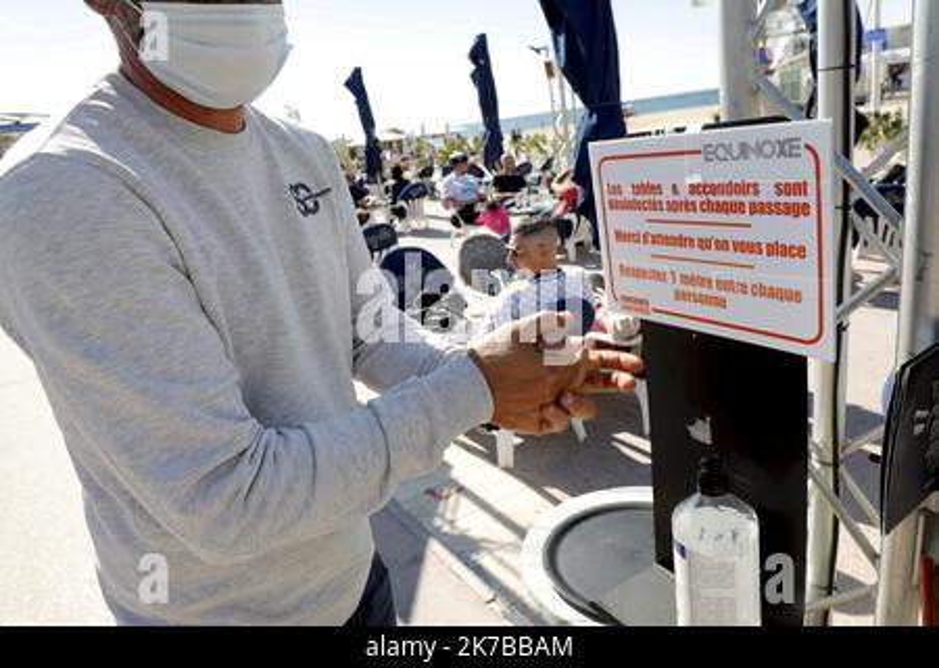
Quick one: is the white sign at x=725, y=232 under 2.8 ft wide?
Yes.
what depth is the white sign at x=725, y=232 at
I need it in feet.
Depth: 4.2 ft.
